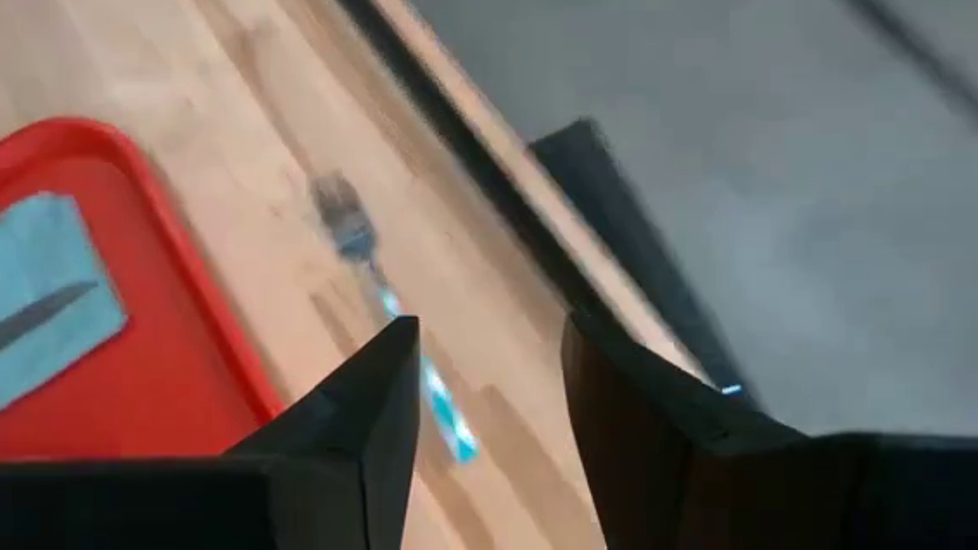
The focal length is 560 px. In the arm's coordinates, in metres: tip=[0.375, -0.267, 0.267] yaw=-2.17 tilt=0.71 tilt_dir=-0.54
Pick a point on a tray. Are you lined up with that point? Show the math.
Tray: pixel (166, 395)
Spot straight below the gripper: (473, 410)
Offset right in the picture ≈ -0.199 m
Offset up in the picture ≈ 0.007 m
Picture right, in the arm's axes = (cos(yaw), sin(yaw)) = (cos(-2.17), sin(-2.17)) = (-0.564, -0.826)
Picture up, in the arm's axes = (-sin(yaw), cos(yaw)) = (0.826, -0.564)
Move = offset right × picture right + offset up × picture up = -0.199 × (-0.564, -0.826) + 0.007 × (0.826, -0.564) = (0.118, 0.160) m
Target = tip + move = (0.375, -0.267) + (0.118, 0.160) = (0.493, -0.107) m
Length of the move = √(0.118² + 0.160²) = 0.199 m
Lined up (within 0.02 m)? 0.199 ≥ 0.02, so no
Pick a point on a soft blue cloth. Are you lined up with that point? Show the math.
Soft blue cloth: pixel (31, 255)
Spot straight below the gripper: (473, 410)
Offset right in the picture ≈ -0.302 m
Offset up in the picture ≈ 0.098 m
Picture right, in the arm's axes = (cos(yaw), sin(yaw)) = (cos(-2.17), sin(-2.17)) = (-0.564, -0.826)
Picture up, in the arm's axes = (-sin(yaw), cos(yaw)) = (0.826, -0.564)
Move = offset right × picture right + offset up × picture up = -0.302 × (-0.564, -0.826) + 0.098 × (0.826, -0.564) = (0.251, 0.194) m
Target = tip + move = (0.375, -0.267) + (0.251, 0.194) = (0.626, -0.073) m
Length of the move = √(0.251² + 0.194²) = 0.317 m
Lined up (within 0.02 m)? 0.317 ≥ 0.02, so no
